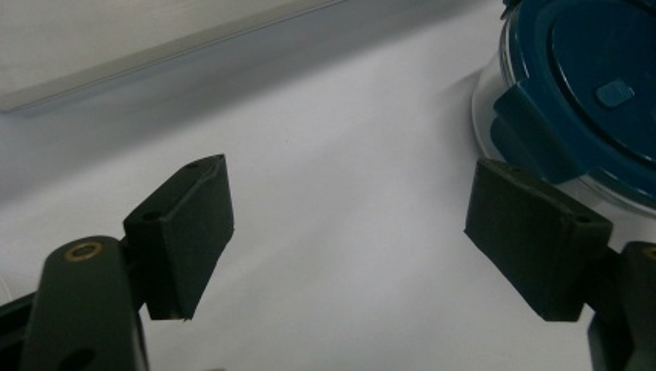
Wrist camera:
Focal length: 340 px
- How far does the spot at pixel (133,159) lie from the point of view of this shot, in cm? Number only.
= 17.1
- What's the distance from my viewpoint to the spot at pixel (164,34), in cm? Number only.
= 18.7
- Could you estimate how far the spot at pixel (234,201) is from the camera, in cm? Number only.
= 17.4
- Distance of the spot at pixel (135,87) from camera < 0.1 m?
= No.
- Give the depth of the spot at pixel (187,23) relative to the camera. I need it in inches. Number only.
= 7.6
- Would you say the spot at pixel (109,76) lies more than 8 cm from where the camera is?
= Yes.
